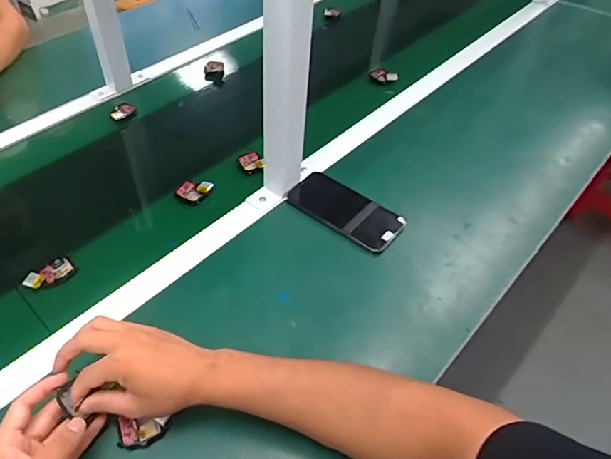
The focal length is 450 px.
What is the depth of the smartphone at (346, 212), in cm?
64.7
